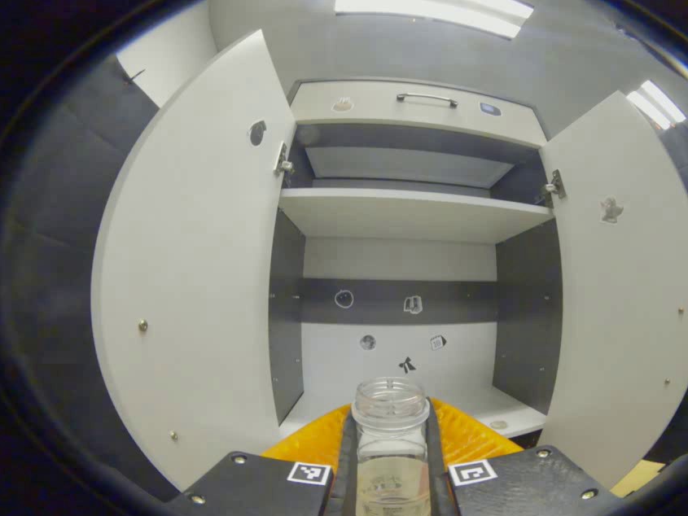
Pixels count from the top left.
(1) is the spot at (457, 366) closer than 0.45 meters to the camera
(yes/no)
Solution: no
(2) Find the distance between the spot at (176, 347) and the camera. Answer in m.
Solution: 0.17
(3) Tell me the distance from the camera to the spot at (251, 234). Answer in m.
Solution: 0.33
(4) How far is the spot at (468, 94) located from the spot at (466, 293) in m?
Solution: 0.57
